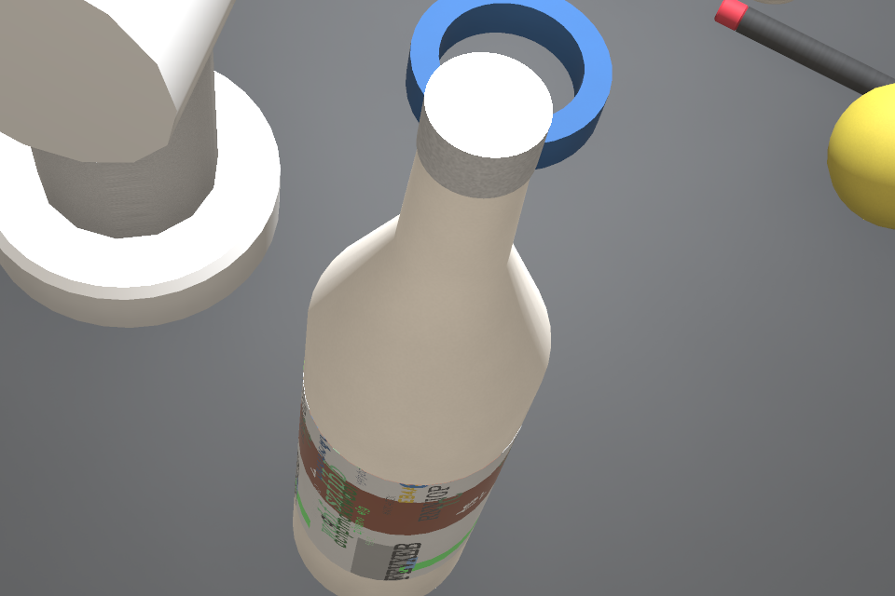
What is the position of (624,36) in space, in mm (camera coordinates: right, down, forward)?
(98, -144, 706)

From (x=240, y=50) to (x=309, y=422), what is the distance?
30.5cm

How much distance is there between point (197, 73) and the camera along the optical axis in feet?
1.491

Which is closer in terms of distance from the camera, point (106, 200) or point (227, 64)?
point (106, 200)

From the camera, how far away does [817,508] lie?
587 millimetres

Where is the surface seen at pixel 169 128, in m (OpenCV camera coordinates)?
(-0.097, -0.060, 0.447)

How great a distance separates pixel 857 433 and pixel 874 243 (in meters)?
0.110

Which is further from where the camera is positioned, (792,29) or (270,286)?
(792,29)

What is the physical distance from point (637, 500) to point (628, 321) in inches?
3.58

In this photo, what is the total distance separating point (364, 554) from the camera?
1.570 ft

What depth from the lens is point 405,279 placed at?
34.5 centimetres

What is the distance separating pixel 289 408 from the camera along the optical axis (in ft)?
1.891

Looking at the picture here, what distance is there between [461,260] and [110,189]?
252 millimetres

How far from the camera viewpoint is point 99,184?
1.736 ft

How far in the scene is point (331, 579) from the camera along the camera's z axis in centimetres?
52.5

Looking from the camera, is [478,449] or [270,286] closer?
[478,449]

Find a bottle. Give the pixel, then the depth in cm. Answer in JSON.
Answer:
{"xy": [425, 345], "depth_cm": 35.4}

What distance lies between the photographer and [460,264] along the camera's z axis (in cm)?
32.9
